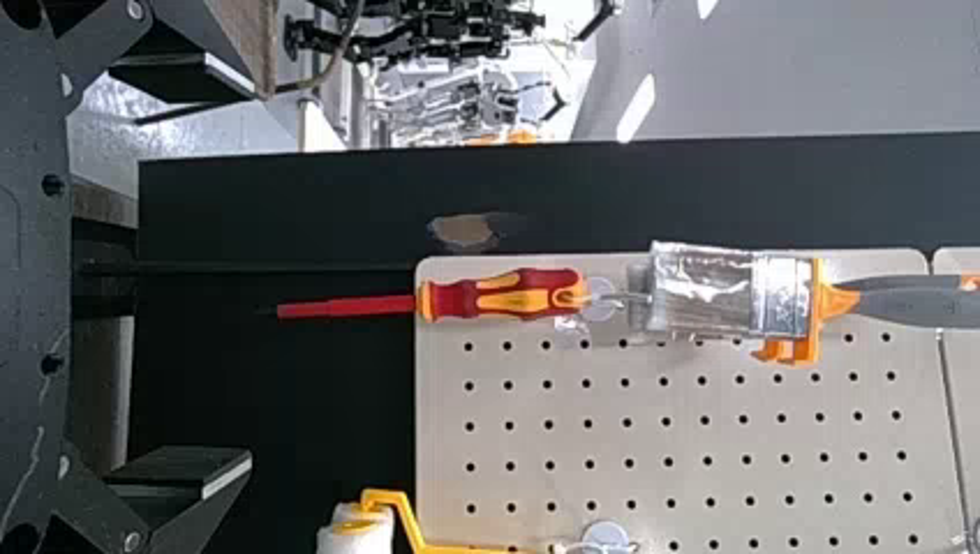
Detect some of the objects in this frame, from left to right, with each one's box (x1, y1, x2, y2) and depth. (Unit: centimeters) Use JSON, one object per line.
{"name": "red yellow screwdriver", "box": [275, 268, 589, 323], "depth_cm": 29.3}
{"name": "white perforated metal board", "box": [416, 254, 964, 552], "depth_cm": 36.9}
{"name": "clear suction cup hook", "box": [580, 277, 652, 323], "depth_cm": 37.6}
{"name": "paint brush", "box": [631, 242, 980, 365], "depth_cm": 28.7}

